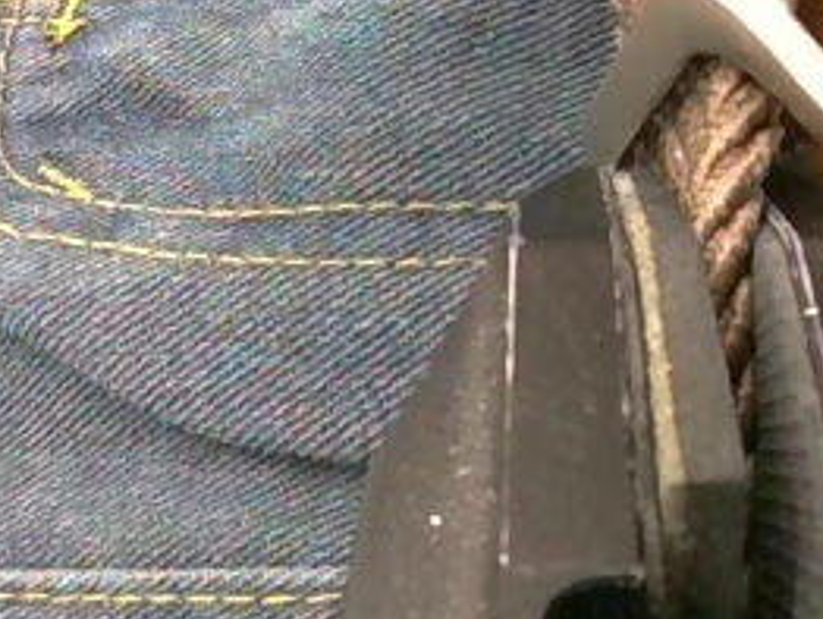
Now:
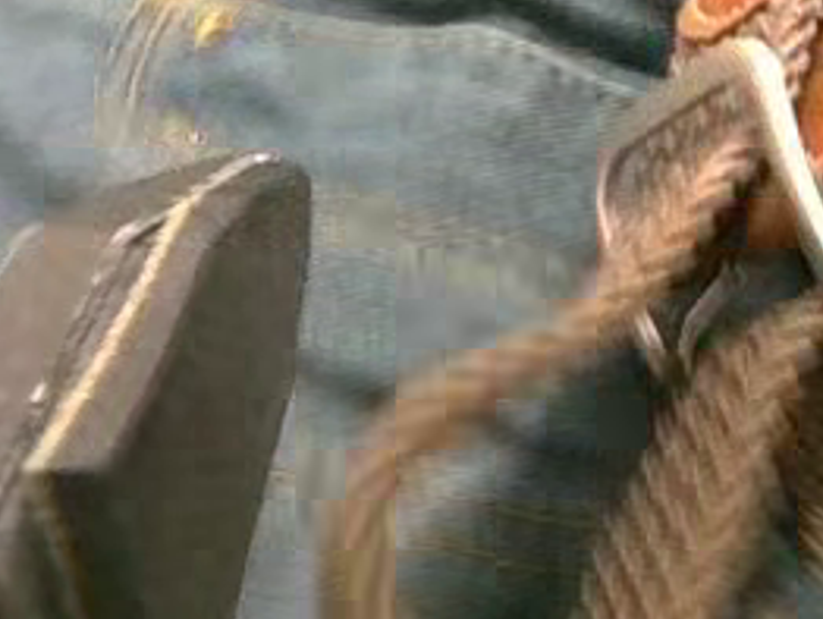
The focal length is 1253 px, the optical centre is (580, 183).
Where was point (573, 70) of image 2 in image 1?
out of view
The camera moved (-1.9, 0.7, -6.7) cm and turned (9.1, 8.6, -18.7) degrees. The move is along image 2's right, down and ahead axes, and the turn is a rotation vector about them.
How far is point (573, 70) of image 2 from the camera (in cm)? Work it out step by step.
Match in image 1: out of view, so can't triangulate
Estimated depth: about 21.1 cm
